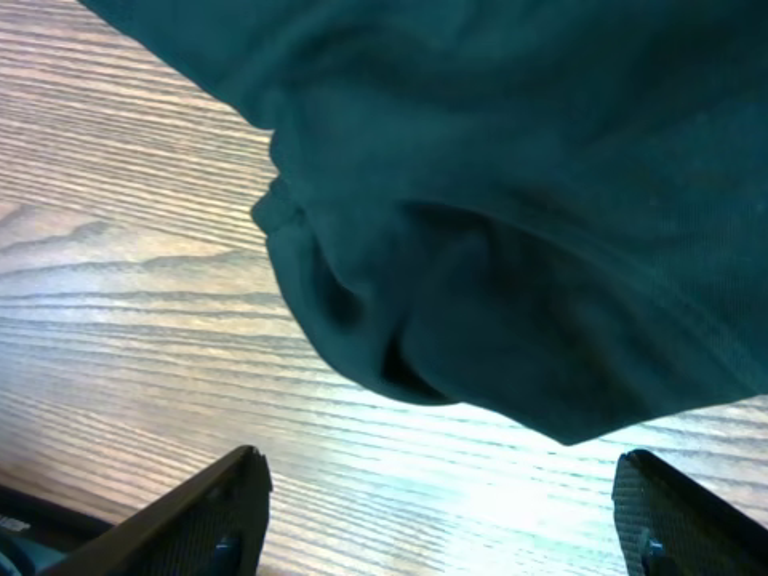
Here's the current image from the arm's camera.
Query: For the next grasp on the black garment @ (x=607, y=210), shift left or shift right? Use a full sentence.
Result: The black garment lies to the gripper's right.
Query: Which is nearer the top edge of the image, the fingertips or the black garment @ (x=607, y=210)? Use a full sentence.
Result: The black garment @ (x=607, y=210) is nearer the top of the image than the fingertips.
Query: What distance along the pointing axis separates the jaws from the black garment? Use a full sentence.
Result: The along-axis distance from the fingertips to the black garment works out to 103 millimetres.
